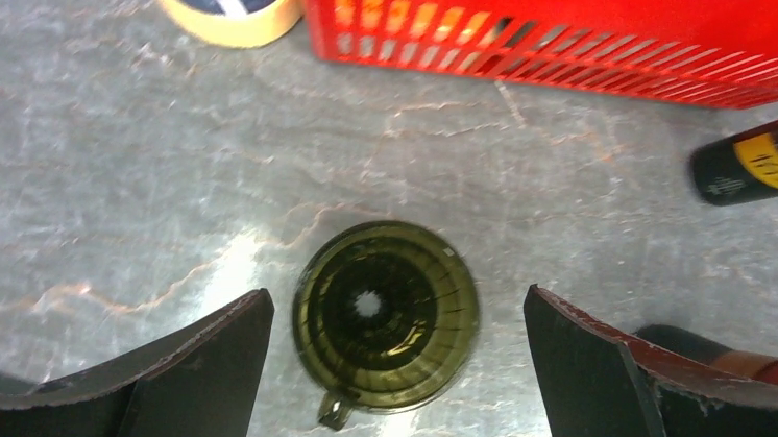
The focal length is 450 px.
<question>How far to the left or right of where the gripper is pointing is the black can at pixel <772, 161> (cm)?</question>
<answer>Right by 26.4 cm</answer>
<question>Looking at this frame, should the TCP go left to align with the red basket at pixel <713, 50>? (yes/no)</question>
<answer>No</answer>
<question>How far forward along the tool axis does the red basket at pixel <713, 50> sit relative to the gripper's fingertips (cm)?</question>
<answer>18.6 cm</answer>
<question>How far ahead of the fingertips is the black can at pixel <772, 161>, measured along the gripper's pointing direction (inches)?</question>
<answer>6.5 in</answer>
